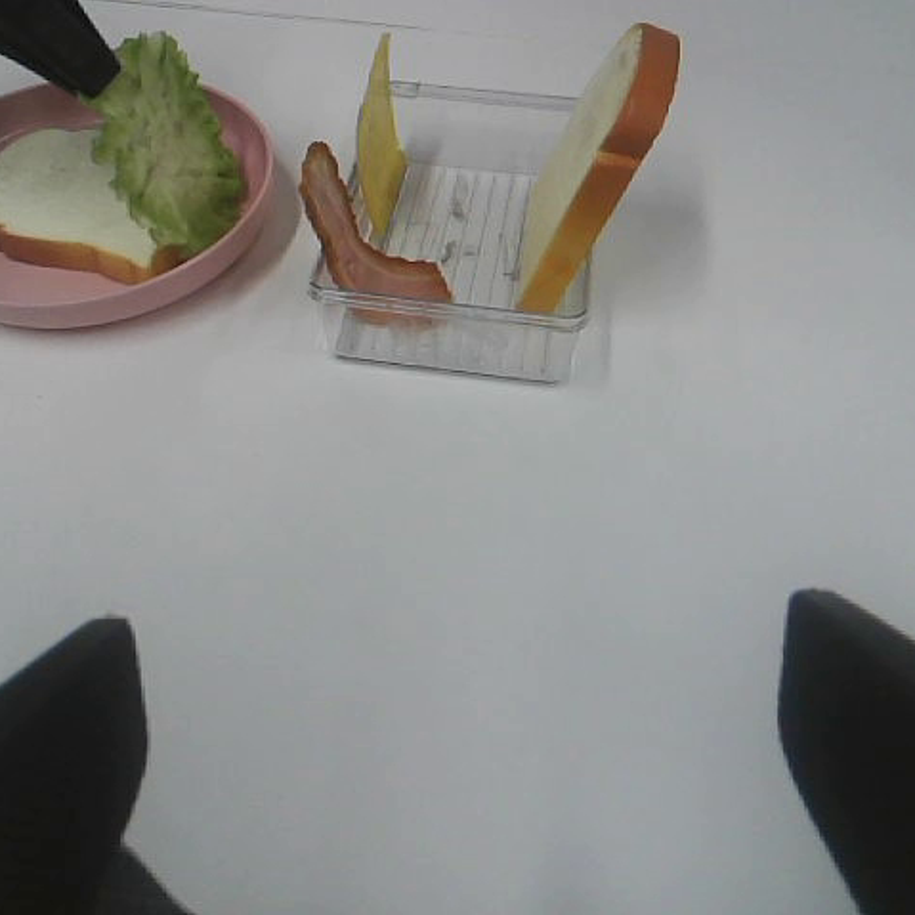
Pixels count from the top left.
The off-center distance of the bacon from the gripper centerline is thirty-three millimetres to the left.
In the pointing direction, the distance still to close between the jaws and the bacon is three hundred sixty-two millimetres.
